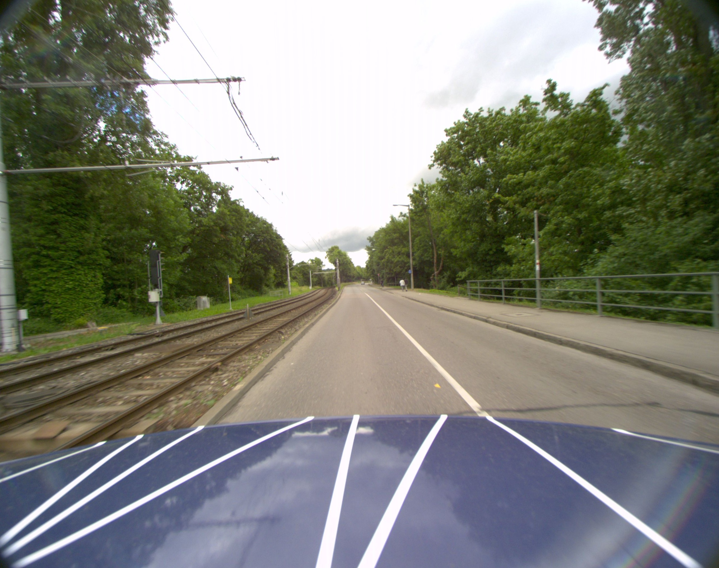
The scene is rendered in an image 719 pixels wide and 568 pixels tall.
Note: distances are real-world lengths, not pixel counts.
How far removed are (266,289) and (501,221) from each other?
39.6 m

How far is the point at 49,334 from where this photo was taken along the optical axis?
34.0 ft

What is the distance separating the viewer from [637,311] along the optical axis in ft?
27.1

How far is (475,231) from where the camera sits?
2069cm

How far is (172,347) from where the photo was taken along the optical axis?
8.19m

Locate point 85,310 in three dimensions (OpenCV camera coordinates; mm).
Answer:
(-12188, 1194, 11409)

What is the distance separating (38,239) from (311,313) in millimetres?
11704

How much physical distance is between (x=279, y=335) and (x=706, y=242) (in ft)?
48.0

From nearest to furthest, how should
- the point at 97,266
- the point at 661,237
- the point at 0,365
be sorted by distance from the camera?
the point at 0,365 < the point at 661,237 < the point at 97,266

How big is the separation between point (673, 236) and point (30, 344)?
20776 mm

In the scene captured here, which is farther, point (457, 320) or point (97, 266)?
point (97, 266)

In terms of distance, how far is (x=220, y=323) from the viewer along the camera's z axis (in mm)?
13676

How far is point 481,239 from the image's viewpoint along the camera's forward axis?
22.2 metres

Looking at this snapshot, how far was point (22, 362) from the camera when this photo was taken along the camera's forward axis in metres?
6.70

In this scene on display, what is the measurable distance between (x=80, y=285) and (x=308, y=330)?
10.7 meters

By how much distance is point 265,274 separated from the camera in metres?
42.4

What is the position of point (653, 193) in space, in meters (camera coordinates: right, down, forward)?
(10.75, -3.30, 9.59)

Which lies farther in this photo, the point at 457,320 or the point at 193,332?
the point at 193,332

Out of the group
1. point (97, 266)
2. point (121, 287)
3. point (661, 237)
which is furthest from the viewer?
point (121, 287)

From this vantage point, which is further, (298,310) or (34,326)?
(298,310)

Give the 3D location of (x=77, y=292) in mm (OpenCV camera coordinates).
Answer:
(-12196, 370, 11098)

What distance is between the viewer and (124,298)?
15.5m

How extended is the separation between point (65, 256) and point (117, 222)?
15.4ft
